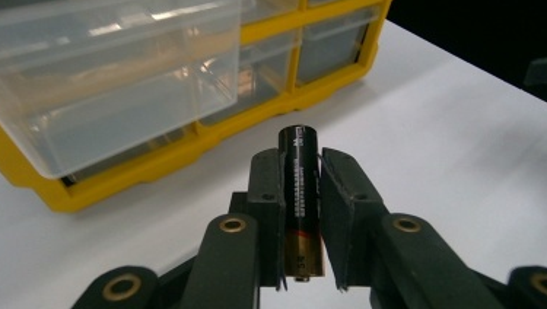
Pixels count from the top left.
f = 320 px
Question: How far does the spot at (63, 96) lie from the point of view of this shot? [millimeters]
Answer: 134 millimeters

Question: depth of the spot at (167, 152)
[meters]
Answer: 0.292 meters

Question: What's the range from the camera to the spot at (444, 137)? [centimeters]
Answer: 37.5 centimeters

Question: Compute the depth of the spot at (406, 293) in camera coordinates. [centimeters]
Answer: 5.7 centimeters

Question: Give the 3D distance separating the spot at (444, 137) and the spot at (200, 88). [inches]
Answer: 12.3 inches

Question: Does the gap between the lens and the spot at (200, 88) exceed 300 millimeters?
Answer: nope

